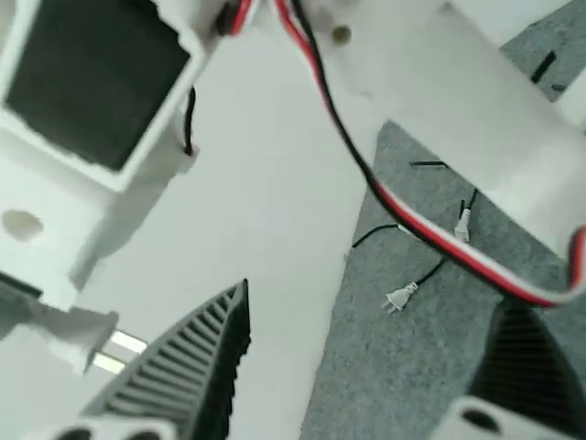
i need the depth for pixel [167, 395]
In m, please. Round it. Somewhere near 0.08m.
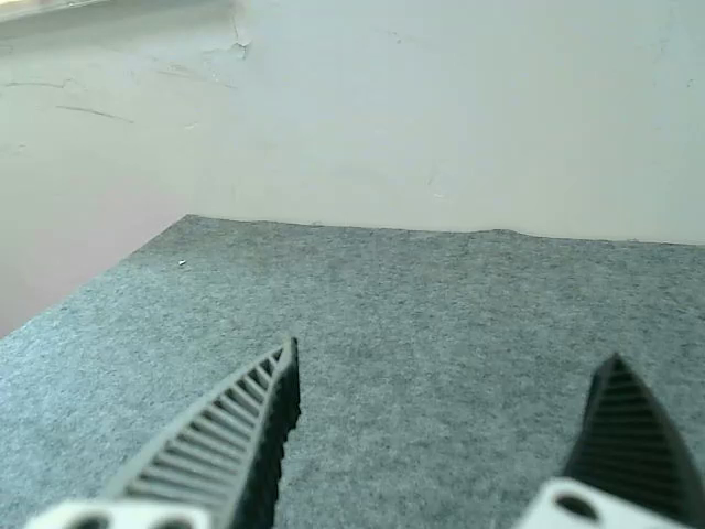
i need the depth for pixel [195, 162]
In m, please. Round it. Somewhere near 0.57m.
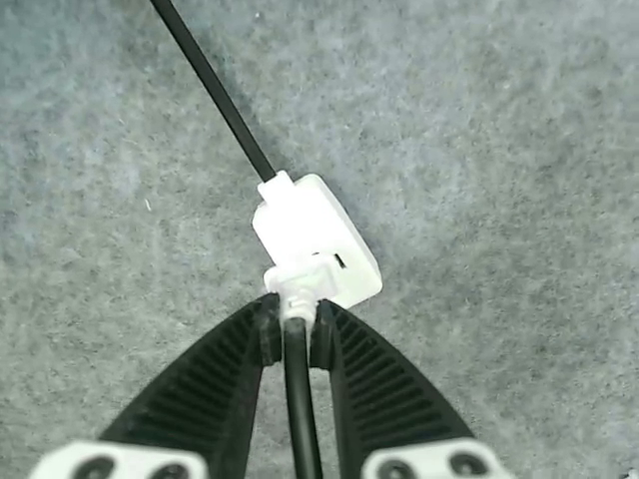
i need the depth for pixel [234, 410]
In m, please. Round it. Somewhere near 0.09m.
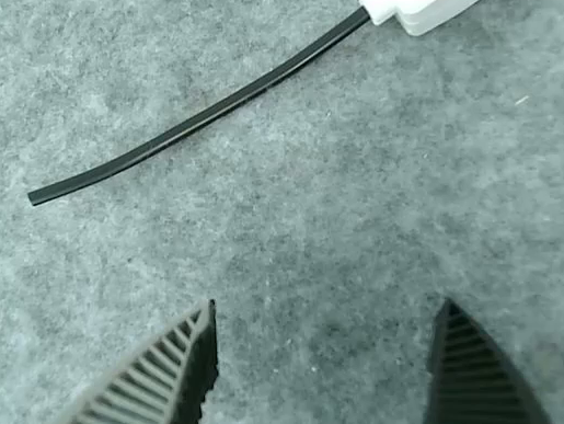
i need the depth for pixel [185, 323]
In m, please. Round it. Somewhere near 0.11m.
